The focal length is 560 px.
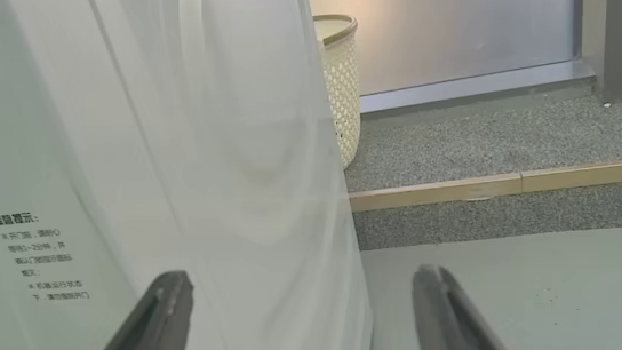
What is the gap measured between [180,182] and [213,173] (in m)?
0.042

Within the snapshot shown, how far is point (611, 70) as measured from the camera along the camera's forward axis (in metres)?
1.037

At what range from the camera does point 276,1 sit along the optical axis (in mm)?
486

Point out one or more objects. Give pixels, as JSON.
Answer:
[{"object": "wicker bin", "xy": [336, 81]}]

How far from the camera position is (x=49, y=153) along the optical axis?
21.7 cm

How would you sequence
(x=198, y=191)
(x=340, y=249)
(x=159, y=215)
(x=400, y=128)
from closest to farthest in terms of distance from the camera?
(x=159, y=215)
(x=198, y=191)
(x=340, y=249)
(x=400, y=128)

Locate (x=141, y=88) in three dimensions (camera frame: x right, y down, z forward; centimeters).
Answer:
(-8.1, -4.1, 26.8)

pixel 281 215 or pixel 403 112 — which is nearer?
pixel 281 215

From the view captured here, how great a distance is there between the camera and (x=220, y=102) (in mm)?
351

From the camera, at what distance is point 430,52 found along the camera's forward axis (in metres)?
1.231

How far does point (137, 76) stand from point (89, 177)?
0.204 ft

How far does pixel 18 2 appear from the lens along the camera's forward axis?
0.646 feet

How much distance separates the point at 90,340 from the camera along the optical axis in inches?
10.41

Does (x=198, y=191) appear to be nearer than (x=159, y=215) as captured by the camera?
No

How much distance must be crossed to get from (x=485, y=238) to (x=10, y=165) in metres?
0.871

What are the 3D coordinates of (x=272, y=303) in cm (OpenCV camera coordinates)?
(-2.9, 9.4, 40.8)

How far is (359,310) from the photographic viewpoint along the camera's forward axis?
72.5cm

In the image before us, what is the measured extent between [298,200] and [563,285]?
534 millimetres
